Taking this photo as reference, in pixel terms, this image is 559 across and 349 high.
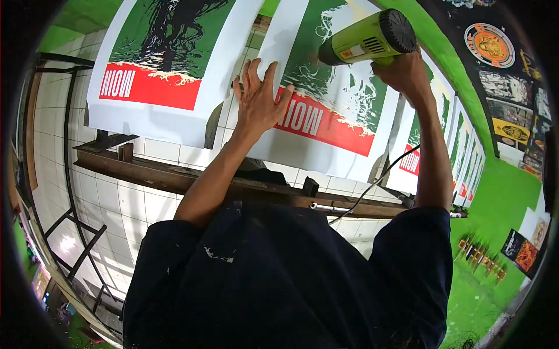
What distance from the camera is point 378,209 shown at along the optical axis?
550 millimetres

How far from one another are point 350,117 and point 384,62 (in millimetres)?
234

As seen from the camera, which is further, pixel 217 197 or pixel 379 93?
pixel 379 93

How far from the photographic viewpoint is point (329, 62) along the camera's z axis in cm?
31.7

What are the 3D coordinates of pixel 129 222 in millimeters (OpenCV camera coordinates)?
(-1366, 442, 1097)

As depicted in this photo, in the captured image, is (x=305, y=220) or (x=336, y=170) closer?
(x=305, y=220)

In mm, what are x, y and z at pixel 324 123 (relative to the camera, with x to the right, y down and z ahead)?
(103, -125, 439)

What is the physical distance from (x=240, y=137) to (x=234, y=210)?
131mm

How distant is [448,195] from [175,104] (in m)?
0.567

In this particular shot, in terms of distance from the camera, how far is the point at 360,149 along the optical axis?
19.36 inches

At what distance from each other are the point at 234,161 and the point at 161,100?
0.237 m

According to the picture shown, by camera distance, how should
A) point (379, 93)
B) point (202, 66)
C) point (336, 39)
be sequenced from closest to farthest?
point (336, 39), point (202, 66), point (379, 93)

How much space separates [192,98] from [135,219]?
1456mm

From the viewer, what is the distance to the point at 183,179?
363 mm

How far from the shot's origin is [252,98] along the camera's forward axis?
0.312 metres

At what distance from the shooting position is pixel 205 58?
31.1 cm

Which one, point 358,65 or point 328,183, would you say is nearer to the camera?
point 358,65

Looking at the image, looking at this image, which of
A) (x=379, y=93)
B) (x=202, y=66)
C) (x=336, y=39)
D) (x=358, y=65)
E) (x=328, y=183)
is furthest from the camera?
(x=328, y=183)

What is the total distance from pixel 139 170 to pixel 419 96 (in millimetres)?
574

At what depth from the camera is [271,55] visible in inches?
13.85

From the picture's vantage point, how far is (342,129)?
456 mm

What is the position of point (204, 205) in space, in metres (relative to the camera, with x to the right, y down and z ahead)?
(-0.132, 0.055, 0.274)

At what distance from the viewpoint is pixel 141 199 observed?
1.082 meters
